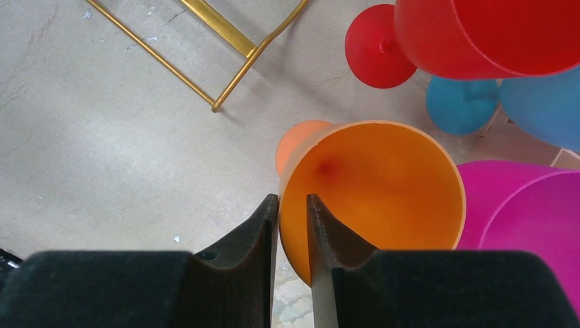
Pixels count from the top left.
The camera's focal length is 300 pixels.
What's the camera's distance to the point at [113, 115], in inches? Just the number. 10.3
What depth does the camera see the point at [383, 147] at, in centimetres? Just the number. 15.5
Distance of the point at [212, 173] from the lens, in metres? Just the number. 0.281
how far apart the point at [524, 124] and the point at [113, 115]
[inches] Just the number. 12.6
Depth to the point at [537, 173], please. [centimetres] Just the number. 13.6
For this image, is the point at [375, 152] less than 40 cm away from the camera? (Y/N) Y
